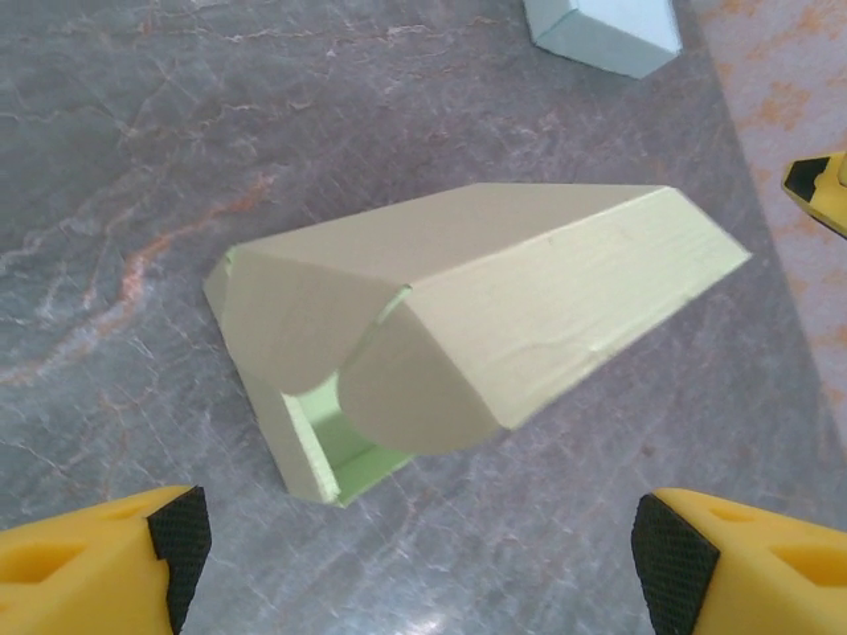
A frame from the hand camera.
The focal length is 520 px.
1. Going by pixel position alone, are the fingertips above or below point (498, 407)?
below
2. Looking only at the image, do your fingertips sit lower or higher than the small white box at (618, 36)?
lower
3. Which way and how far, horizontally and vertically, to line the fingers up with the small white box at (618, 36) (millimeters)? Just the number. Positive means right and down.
[153, -95]
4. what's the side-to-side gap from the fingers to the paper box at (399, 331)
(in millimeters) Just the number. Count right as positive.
-6
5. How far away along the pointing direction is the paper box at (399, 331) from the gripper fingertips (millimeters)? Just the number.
44
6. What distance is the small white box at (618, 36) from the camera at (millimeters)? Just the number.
410
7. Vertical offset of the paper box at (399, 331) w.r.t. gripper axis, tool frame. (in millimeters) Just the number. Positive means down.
-14
